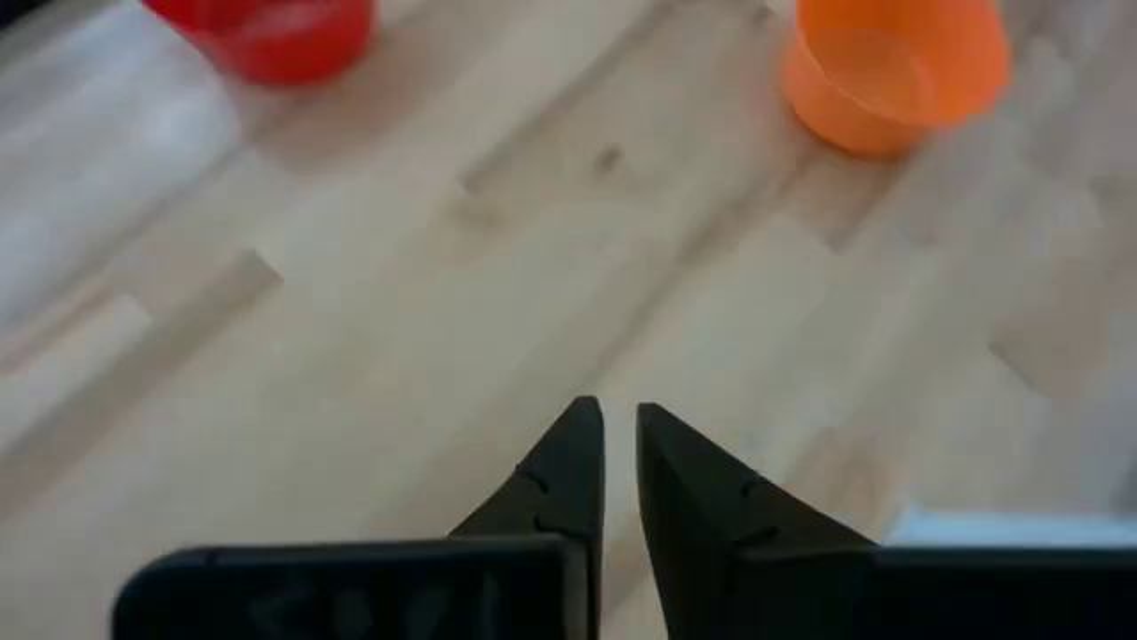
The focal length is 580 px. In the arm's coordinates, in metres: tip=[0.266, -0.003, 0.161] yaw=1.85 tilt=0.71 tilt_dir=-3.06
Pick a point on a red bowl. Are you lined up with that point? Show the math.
Red bowl: pixel (286, 41)
Where the gripper would land if it went straight down: (538, 487)
Error right in the picture ≈ -0.131 m
Error up in the picture ≈ 0.205 m
Picture right, in the arm's axes = (cos(yaw), sin(yaw)) = (cos(1.85), sin(1.85)) = (-0.276, 0.961)
Picture up, in the arm's axes = (-sin(yaw), cos(yaw)) = (-0.961, -0.276)
Move = error right * picture right + error up * picture up = -0.131 * (-0.276, 0.961) + 0.205 * (-0.961, -0.276) = (-0.161, -0.182) m
Goal = tip + move = (0.266, -0.003) + (-0.161, -0.182) = (0.105, -0.185) m
Length of the move = sqrt((-0.161)^2 + (-0.182)^2) = 0.243 m
Lined up (within 0.02 m)? 0.243 >= 0.02, so no
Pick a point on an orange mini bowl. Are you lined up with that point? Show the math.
Orange mini bowl: pixel (898, 63)
Where the gripper would land if it went straight down: (538, 487)
Error right in the picture ≈ 0.214 m
Error up in the picture ≈ 0.253 m
Picture right, in the arm's axes = (cos(yaw), sin(yaw)) = (cos(1.85), sin(1.85)) = (-0.276, 0.961)
Picture up, in the arm's axes = (-sin(yaw), cos(yaw)) = (-0.961, -0.276)
Move = error right * picture right + error up * picture up = 0.214 * (-0.276, 0.961) + 0.253 * (-0.961, -0.276) = (-0.302, 0.136) m
Goal = tip + move = (0.266, -0.003) + (-0.302, 0.136) = (-0.036, 0.133) m
Length of the move = sqrt((-0.302)^2 + 0.136^2) = 0.331 m
Lined up (within 0.02 m)? 0.331 >= 0.02, so no
